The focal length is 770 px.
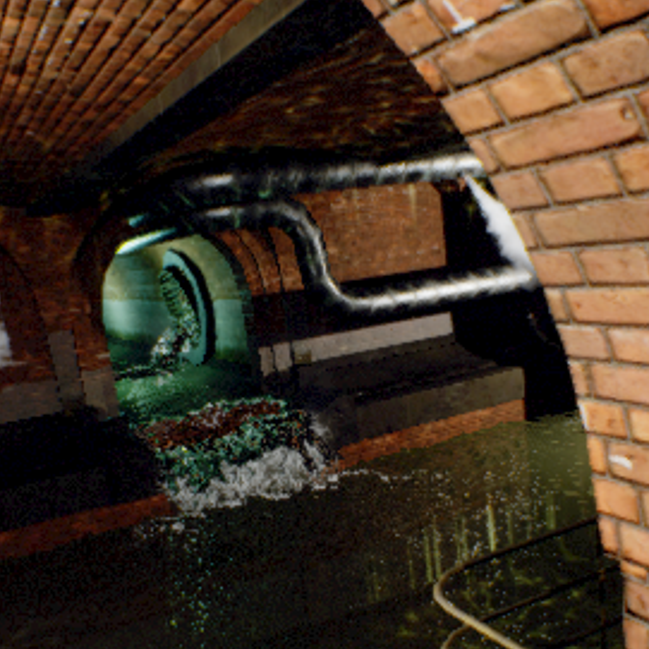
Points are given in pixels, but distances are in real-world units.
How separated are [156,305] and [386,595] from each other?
46.0ft

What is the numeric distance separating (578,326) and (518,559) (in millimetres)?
17002

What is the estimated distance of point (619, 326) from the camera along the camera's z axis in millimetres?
1393

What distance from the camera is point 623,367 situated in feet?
4.69

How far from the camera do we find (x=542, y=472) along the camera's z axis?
17.6m

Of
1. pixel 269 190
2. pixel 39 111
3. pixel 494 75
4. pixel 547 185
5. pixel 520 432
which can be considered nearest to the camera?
pixel 494 75

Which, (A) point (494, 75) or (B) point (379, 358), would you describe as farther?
(B) point (379, 358)

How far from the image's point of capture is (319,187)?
12.5 metres

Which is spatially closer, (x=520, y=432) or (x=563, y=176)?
(x=563, y=176)

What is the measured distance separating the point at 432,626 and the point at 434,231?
357 inches

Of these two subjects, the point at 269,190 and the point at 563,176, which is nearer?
the point at 563,176

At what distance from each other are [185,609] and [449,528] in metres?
6.03

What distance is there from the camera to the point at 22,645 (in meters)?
12.4

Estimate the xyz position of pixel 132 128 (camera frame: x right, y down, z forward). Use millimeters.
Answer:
(-1615, -1597, 6649)

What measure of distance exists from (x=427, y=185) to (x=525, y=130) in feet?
57.8

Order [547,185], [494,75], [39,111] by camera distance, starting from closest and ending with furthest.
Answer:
[494,75] < [547,185] < [39,111]

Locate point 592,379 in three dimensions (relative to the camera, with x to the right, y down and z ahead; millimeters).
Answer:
(523, 116, 1509)

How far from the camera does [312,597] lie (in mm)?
14900

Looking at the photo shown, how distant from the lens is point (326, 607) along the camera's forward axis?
15.1 m

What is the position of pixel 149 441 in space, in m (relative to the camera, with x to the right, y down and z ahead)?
(-3.37, 2.32, 14.46)

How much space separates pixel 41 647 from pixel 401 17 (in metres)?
13.7

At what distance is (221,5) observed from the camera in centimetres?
423

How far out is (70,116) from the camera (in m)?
6.75
